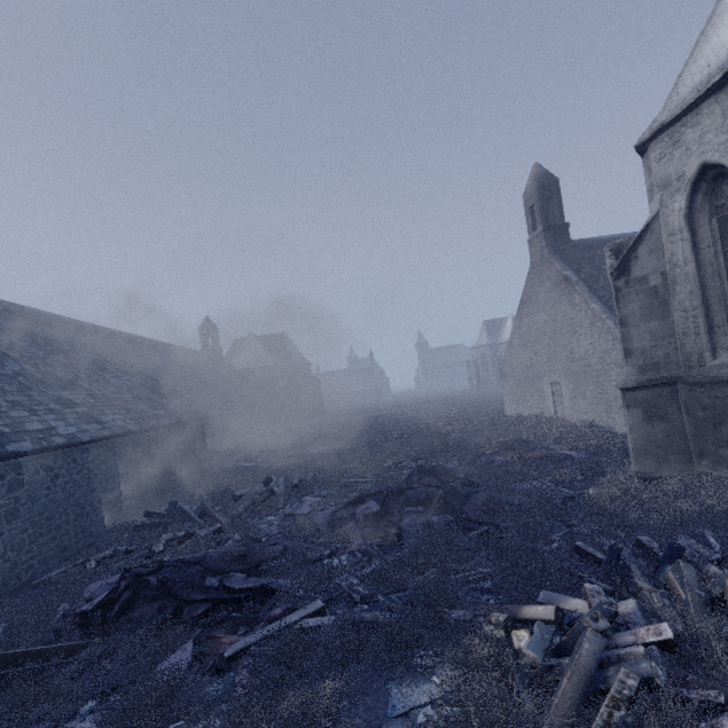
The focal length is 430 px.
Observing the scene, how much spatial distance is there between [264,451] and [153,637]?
19.6 m

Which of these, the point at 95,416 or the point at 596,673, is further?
the point at 95,416

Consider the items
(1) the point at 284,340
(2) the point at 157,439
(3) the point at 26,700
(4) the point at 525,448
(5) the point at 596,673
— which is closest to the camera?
(5) the point at 596,673

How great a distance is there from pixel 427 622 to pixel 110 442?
12.3 meters

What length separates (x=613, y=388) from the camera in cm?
1648

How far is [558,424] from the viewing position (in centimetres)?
1831

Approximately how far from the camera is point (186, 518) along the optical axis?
10.8 metres

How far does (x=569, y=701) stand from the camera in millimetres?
3235

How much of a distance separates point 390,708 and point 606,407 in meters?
16.4

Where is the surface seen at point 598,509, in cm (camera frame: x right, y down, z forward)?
(419, 261, 742)

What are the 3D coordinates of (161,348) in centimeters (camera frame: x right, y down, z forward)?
(-1516, -103, 3251)

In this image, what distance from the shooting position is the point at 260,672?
4.43 meters

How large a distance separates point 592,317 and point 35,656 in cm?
1901

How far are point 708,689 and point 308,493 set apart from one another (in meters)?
10.9

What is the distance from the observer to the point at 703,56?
869 centimetres

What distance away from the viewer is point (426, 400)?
63979 mm

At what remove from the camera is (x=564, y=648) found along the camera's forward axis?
13.1ft

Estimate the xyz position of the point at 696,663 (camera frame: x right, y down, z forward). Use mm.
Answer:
(2955, 2664, 3600)

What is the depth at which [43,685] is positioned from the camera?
15.2 ft

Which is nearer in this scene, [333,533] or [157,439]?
[333,533]

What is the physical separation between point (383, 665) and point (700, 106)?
10.7m

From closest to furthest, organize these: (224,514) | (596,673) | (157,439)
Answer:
(596,673), (224,514), (157,439)

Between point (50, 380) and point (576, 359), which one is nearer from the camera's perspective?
point (50, 380)
